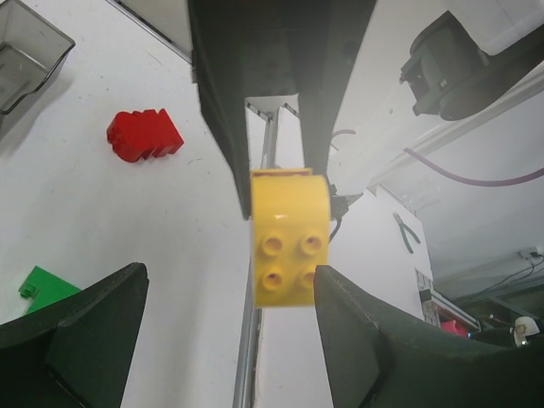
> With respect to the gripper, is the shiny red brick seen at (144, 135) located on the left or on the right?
left
